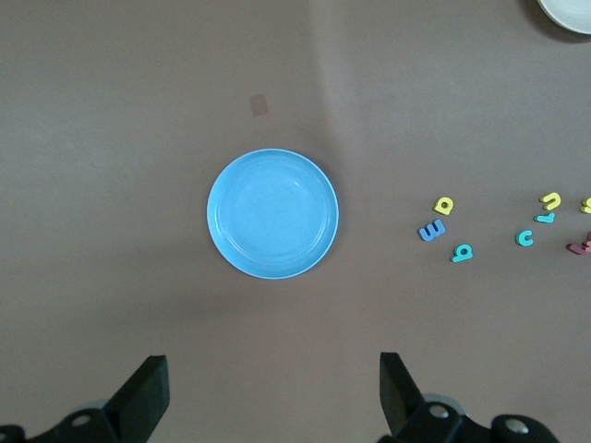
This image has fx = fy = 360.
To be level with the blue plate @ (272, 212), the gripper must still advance 39.8 centimeters.
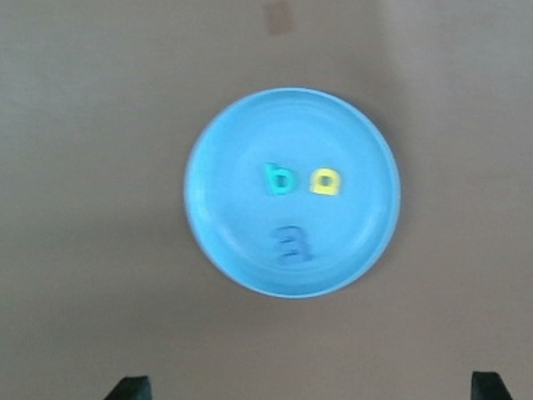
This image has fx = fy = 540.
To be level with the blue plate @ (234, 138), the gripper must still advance 35.2 centimeters.
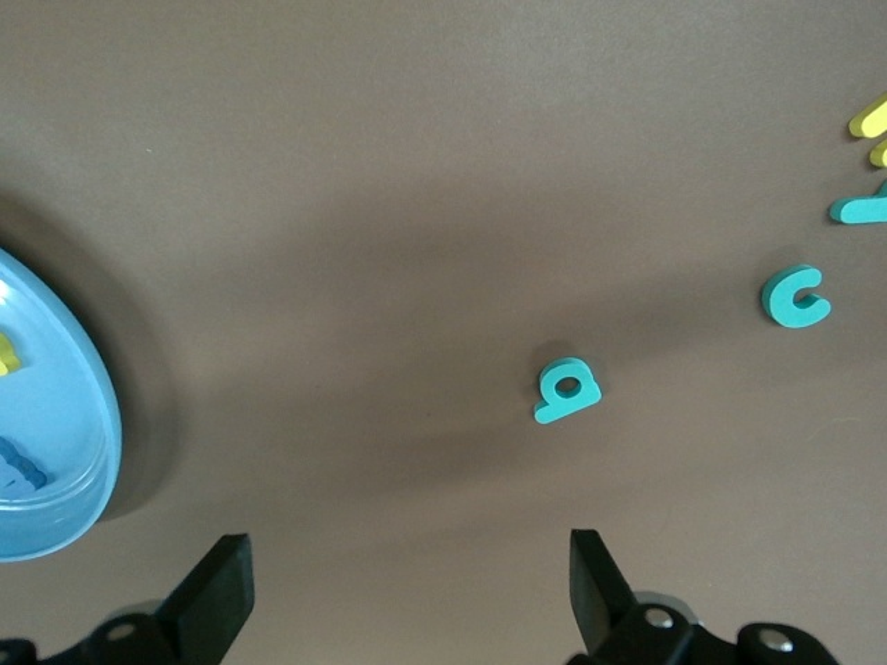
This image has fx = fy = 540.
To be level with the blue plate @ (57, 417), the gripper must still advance 11.1 centimeters.
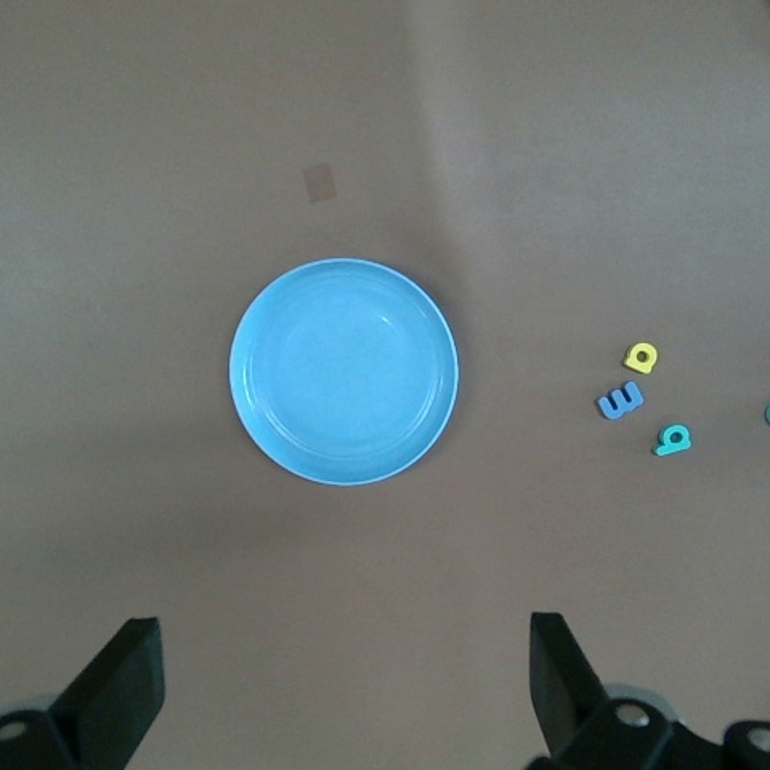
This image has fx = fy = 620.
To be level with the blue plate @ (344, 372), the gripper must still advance 39.8 centimeters.
